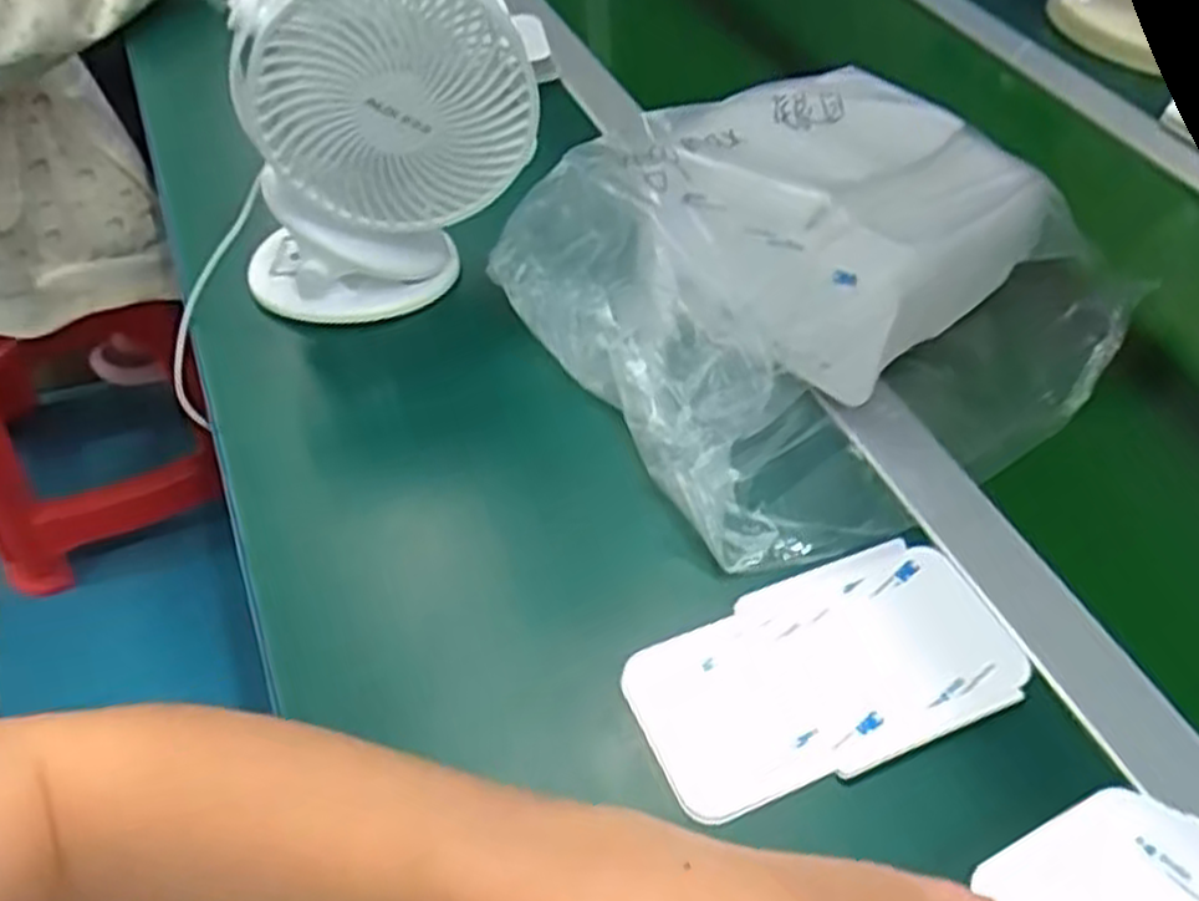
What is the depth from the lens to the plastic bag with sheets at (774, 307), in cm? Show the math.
Edges: (676, 106), (979, 479)
Real span across the line of sight ≈ 25.0 cm
Apparent span = √((979 - 676)² + (479 - 106)²) = 481 px
Focal length ≈ 970 px
Depth = focal length · real span / apparent span = 970 · 25.0 / 481 = 50.4 cm
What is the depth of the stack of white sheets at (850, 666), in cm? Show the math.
Edges: (655, 759), (987, 607)
Real span across the line of sight ≈ 15.3 cm
Apparent span = √((987 - 655)² + (759 - 607)²) = 365 px
Depth = focal length · real span / apparent span = 970 · 15.3 / 365 = 40.7 cm
